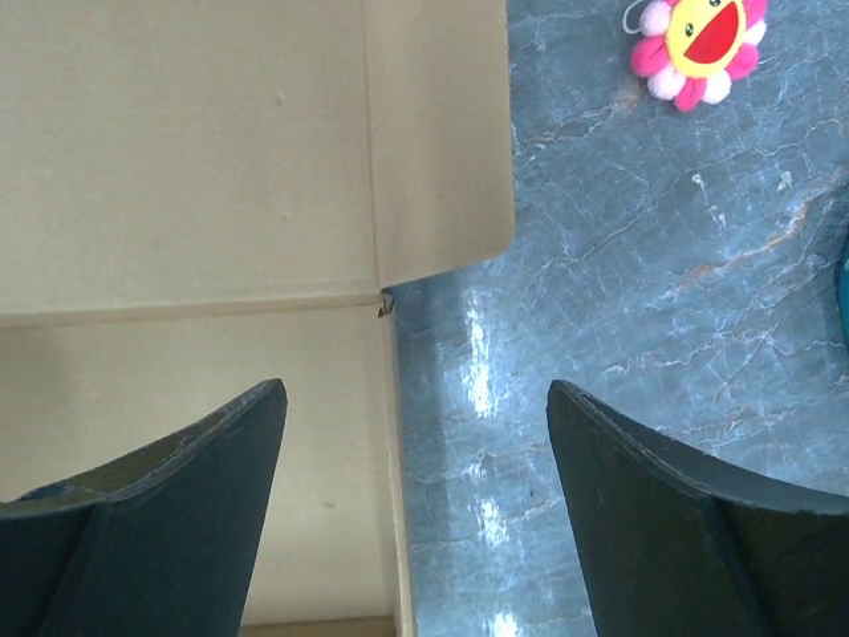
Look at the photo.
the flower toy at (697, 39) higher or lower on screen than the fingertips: Higher.
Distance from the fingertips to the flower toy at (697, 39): 222 mm.
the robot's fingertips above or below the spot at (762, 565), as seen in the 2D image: Above.
